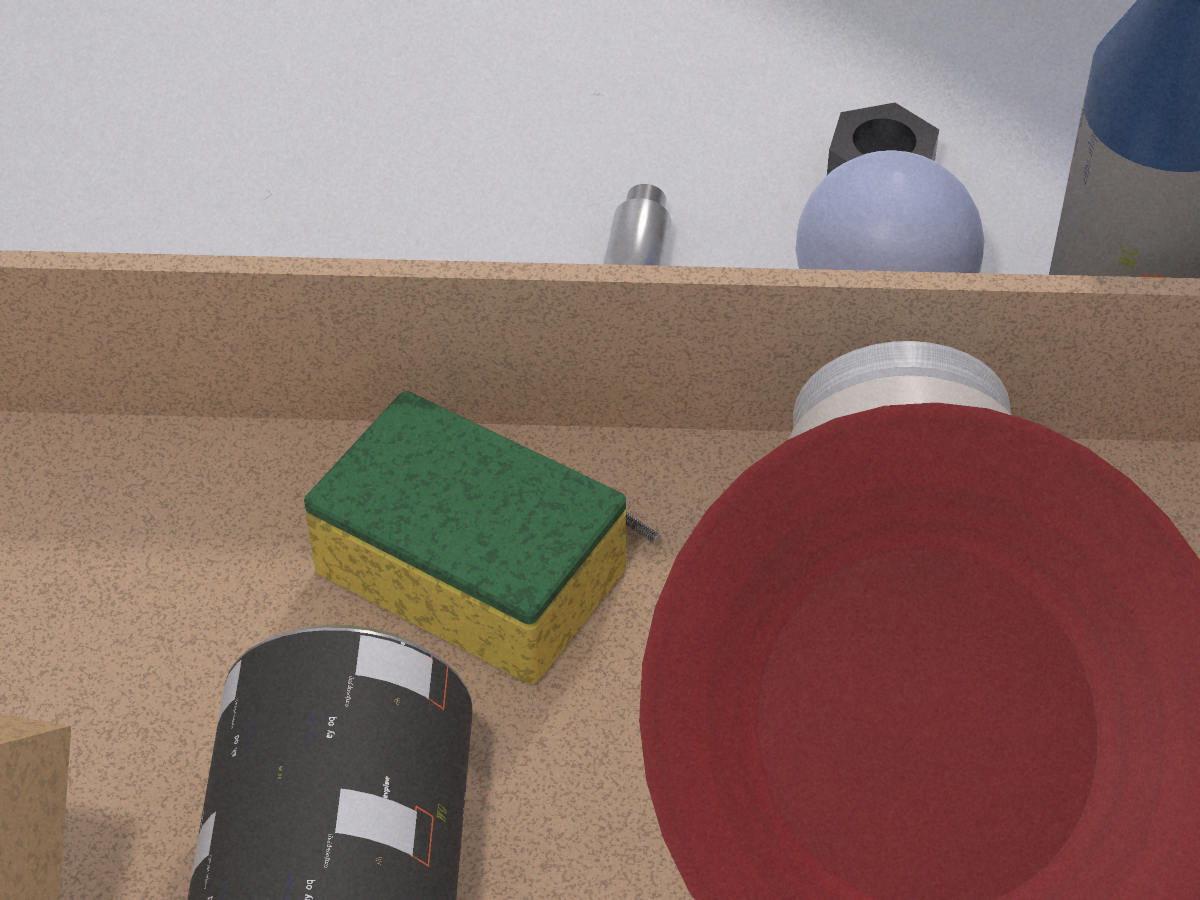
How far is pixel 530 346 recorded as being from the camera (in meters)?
0.783

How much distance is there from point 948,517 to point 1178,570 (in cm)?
6.8

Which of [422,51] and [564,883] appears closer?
[564,883]

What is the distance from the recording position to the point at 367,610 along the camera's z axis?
29.95 inches

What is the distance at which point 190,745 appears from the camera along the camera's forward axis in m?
0.727

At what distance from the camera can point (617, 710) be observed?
2.411 feet

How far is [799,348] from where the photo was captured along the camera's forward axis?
0.779 metres

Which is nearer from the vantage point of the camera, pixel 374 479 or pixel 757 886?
pixel 757 886

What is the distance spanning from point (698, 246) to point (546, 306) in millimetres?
124

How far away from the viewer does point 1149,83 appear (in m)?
0.732

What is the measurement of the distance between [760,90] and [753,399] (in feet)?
0.609

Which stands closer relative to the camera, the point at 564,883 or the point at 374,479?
the point at 564,883

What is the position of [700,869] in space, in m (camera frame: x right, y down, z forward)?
(0.027, 0.112, 0.619)

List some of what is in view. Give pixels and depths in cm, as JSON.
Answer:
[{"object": "plate", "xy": [928, 673], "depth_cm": 66.4}, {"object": "plug", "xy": [640, 229], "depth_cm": 85.0}]

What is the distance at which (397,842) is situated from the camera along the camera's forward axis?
2.059ft

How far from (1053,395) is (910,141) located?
14.6cm

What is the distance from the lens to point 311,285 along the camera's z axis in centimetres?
76.4

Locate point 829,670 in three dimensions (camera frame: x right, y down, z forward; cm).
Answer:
(6.5, 6.2, 65.8)
